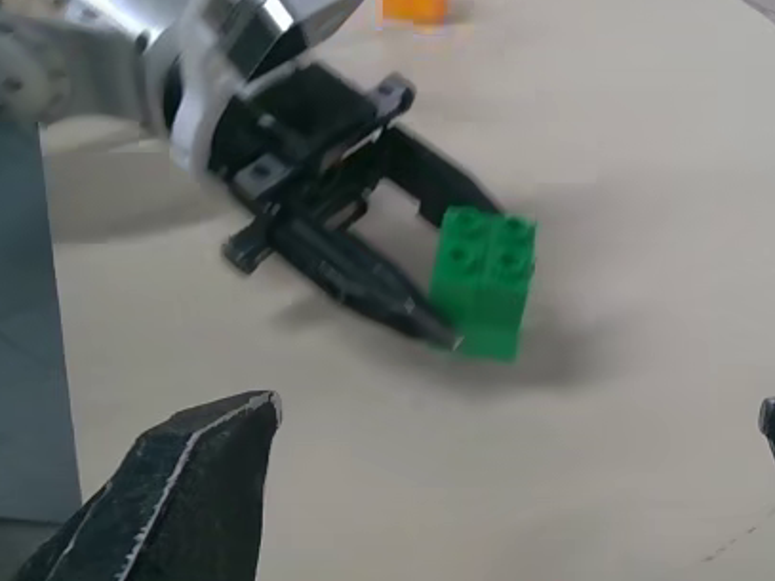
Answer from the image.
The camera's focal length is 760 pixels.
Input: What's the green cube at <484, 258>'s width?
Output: 3.0 centimetres wide.
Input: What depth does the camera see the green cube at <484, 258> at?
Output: It's roughly 24.0 centimetres from the lens.
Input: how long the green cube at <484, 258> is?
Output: 4.6 centimetres or so.
